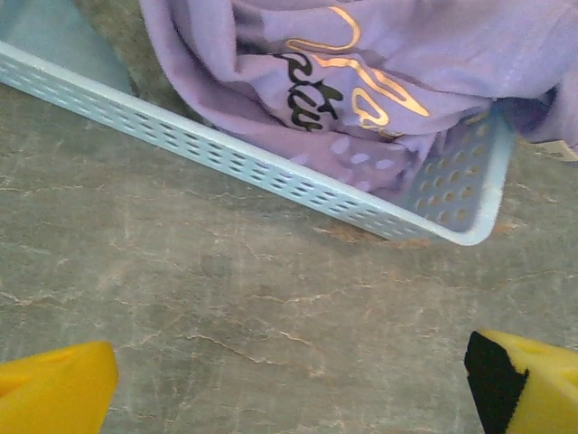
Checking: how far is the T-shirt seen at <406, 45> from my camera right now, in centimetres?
18.3 cm.
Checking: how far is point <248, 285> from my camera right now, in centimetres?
25.1 cm.
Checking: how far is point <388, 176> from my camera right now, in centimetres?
22.5 cm.
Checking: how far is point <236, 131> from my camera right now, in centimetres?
18.0 cm.
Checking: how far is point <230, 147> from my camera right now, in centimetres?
17.9 cm.
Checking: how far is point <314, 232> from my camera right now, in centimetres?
26.6 cm.
